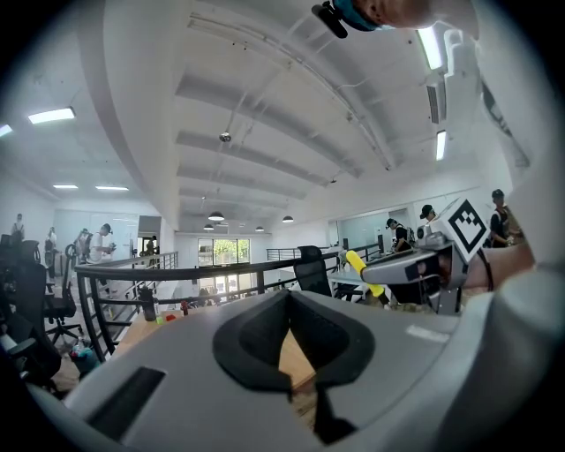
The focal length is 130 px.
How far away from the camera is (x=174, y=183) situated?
11.906 feet

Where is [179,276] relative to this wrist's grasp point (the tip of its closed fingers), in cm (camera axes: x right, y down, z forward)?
(-78.1, 34.2, 70.0)

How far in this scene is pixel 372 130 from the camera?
2194mm

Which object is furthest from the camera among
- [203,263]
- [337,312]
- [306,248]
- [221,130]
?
[203,263]

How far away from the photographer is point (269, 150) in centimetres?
357.3

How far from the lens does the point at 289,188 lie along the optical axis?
593.6 cm

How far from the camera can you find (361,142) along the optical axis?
2961mm

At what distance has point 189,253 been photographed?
222.29 inches

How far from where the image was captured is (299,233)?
6.265 m

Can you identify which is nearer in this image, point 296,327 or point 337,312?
point 337,312

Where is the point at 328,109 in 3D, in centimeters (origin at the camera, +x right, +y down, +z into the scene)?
(91.4, -230.9, 210.1)

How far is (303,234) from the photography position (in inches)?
242.61

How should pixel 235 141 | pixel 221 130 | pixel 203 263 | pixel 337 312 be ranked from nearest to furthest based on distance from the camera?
pixel 337 312 < pixel 221 130 < pixel 235 141 < pixel 203 263

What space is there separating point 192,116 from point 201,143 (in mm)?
830

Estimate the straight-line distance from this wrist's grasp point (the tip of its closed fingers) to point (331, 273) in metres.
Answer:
1.833

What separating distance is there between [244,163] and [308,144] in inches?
83.82

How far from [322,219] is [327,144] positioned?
3156mm

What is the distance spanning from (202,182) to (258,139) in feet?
9.391

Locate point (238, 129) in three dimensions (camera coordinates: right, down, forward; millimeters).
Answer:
(-1040, -2223, 2656)

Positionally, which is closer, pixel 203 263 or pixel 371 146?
pixel 371 146

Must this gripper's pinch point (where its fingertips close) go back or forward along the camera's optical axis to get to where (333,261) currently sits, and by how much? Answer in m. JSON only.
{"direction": "forward", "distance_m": 1.976}

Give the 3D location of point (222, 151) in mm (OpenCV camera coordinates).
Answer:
(-1659, -1973, 3172)

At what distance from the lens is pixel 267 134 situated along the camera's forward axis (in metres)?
2.938

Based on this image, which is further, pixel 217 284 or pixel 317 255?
pixel 217 284

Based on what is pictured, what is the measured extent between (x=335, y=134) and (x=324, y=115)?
0.698 metres

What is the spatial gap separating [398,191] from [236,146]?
16.972 feet

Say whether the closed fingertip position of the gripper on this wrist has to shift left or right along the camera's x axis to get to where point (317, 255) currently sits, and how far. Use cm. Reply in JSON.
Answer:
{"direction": "right", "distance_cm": 37.3}
